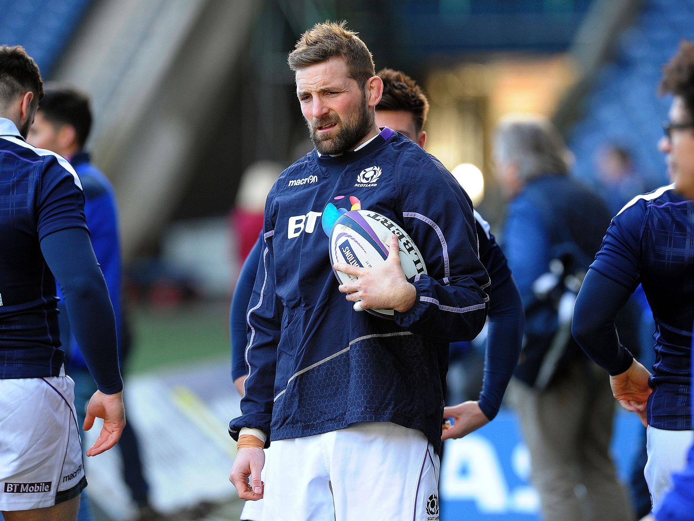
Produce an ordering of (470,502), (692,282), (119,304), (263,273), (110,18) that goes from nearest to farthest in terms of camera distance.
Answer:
(692,282), (263,273), (119,304), (470,502), (110,18)

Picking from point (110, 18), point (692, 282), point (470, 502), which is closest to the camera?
point (692, 282)

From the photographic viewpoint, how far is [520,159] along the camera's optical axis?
792cm

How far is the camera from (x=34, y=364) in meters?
4.68

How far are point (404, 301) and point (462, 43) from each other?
3192 centimetres

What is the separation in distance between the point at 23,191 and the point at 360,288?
47.3 inches

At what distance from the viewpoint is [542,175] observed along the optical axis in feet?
25.6

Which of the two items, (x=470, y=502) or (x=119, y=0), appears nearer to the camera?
(x=470, y=502)

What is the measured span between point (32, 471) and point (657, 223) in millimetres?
1937

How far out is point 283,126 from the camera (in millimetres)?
29062

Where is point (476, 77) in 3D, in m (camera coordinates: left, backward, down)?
(-3.15, -38.25, -4.45)

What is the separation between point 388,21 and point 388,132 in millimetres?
28484

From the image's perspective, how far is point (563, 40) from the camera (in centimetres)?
3444

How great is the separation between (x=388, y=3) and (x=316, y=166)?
28056 mm

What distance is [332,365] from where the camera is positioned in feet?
14.2

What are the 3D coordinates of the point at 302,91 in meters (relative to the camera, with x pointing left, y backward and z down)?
(0.13, -4.55, -0.49)

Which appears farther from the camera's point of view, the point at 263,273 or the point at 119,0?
the point at 119,0

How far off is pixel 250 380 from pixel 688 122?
1.75 m

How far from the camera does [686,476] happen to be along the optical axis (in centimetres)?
300

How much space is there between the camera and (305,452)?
4.33m

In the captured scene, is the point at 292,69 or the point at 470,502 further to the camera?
the point at 470,502

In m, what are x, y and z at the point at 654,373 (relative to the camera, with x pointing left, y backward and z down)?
(-0.88, -4.48, 0.32)

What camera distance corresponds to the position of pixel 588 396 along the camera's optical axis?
24.7ft
